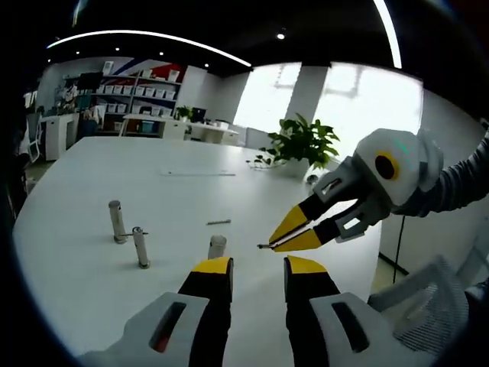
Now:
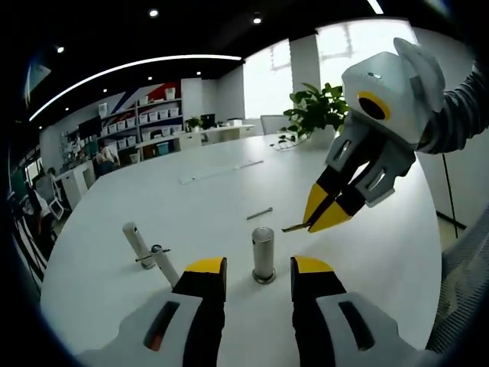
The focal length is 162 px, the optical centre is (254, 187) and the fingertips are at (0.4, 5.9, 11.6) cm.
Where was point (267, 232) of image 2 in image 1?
[222, 239]
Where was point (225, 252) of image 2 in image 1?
[185, 246]
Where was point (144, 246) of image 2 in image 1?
[122, 223]
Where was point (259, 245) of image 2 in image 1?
[214, 248]
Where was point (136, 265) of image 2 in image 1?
[108, 237]
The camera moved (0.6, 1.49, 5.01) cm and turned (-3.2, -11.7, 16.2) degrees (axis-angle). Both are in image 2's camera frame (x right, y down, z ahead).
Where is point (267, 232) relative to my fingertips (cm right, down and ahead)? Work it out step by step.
Match in image 1: (222, 239)
Lens distortion: small
Without the rotation = (222, 239) rotated by (3.2, 11.7, -16.2) degrees = (269, 231)
Parallax in x = 269 - 267 = 2 px, too small to triangulate
Depth ~ 13.7 cm
Right of the camera = (x - centre x) * depth / focal length = (267 - 254) * 13.7 / 162 = 1.1 cm
Down from the camera = (y - centre y) * depth / focal length = (232 - 187) * 13.7 / 162 = 3.8 cm
Offset = (right, down, depth) - fingertips = (1.1, 3.8, 13.7) - (0.4, 5.9, 11.6) = (0.7, -2.1, 2.1) cm
Would the fingertips close on that exact spot? no
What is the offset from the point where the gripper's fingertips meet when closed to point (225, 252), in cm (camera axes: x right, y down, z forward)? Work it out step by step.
Match in image 1: (185, 246)
Lens distortion: too large to triangulate
Depth ~ 19.7 cm
Right of the camera ~ -3.9 cm
Down from the camera ~ 8.5 cm
Offset = (right, down, depth) - fingertips = (-3.9, 8.5, 19.7) - (0.4, 5.9, 11.6) = (-4.3, 2.6, 8.1) cm
Would the fingertips close on that exact spot? no
